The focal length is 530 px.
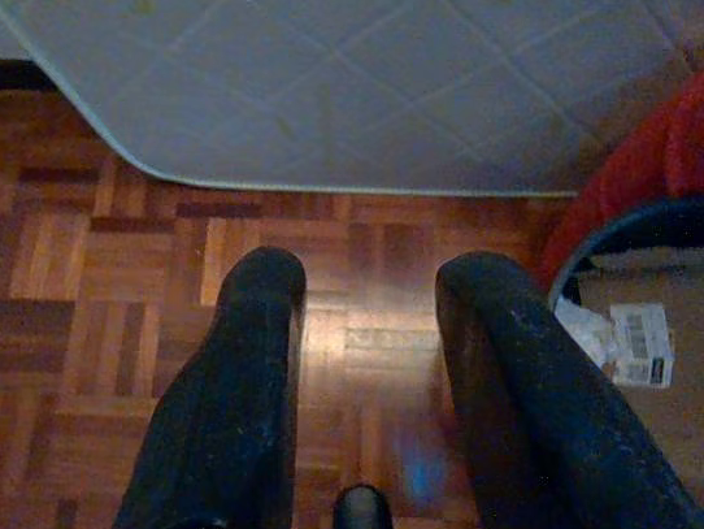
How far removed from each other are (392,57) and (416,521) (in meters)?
0.504

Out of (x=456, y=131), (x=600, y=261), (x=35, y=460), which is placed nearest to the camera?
(x=600, y=261)

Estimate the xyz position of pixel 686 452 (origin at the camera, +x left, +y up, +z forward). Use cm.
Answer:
(-26.2, -14.8, 42.6)

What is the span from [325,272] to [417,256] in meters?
0.120

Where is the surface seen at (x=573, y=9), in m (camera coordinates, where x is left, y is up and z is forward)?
(-0.161, 0.186, 0.380)

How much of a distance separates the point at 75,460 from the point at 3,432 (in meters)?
0.101

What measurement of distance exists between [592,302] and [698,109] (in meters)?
0.202

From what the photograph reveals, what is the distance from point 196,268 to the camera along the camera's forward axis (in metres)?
0.681

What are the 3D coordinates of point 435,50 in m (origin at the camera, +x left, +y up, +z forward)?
(-0.067, 0.173, 0.419)

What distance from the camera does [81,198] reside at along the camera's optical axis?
2.313 ft

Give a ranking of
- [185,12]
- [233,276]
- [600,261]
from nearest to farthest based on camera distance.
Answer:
1. [233,276]
2. [185,12]
3. [600,261]

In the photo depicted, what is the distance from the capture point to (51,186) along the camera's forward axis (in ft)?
2.328

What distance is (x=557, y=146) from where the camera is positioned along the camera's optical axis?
21.76 inches

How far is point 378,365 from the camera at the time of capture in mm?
660

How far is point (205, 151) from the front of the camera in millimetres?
601

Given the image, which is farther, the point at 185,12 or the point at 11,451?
the point at 11,451

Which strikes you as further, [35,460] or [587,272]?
[35,460]

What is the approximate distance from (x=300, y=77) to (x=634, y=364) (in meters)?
0.401

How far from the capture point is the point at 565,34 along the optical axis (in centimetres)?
40.2

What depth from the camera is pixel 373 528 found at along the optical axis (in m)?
0.592

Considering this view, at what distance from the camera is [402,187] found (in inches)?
26.83

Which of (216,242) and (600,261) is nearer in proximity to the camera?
(600,261)

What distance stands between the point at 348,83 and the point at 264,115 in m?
0.099
